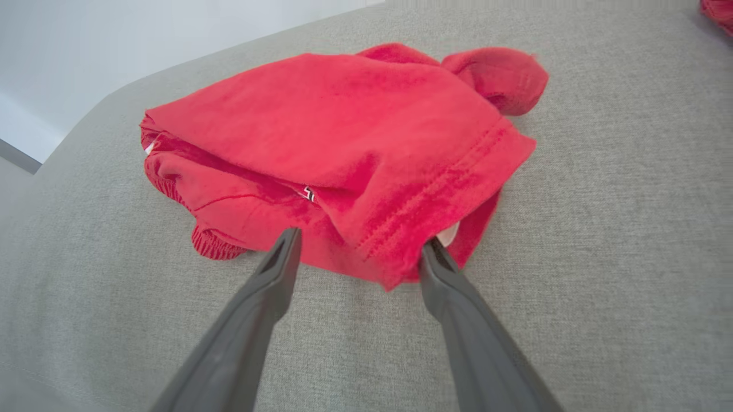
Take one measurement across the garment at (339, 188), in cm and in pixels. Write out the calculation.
Actual span ~ 12.5 cm
Edge pixels: (336, 272), (346, 54)
Apparent span = sqrt((346 - 336)**2 + (272 - 54)**2) = 218 px
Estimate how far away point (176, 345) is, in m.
0.187
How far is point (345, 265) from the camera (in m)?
0.144
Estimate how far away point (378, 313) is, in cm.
15.3
